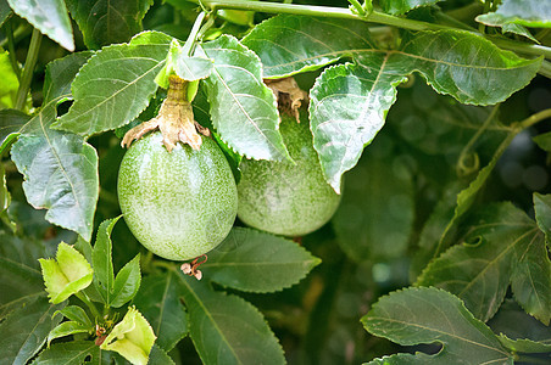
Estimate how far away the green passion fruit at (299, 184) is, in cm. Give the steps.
Edge pixels: (287, 115), (287, 236)
Real size ≈ 6.1 cm
Apparent size = 236 − 115 = 121 px
Focal length ≈ 1180 px
Distance = focal length × real size ÷ apparent size = 1180 × 6.1 ÷ 121 = 59.5 cm
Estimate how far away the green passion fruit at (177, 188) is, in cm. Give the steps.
Edge pixels: (159, 132), (159, 256)
Real size ≈ 5.7 cm
Apparent size = 256 − 132 = 124 px
Distance = focal length × real size ÷ apparent size = 1180 × 5.7 ÷ 124 = 54.2 cm
